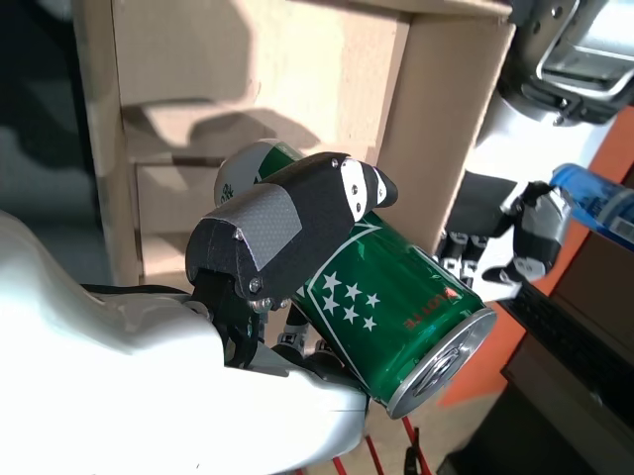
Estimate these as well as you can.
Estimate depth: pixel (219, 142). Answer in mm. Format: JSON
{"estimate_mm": 250}

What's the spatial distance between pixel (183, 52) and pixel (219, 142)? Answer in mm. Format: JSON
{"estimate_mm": 56}

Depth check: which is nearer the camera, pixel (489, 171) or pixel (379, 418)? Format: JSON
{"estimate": "pixel (489, 171)"}

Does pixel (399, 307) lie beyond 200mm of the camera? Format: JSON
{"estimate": false}

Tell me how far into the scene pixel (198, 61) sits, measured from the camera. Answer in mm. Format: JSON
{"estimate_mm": 220}

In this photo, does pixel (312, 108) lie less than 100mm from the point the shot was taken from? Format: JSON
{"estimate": false}

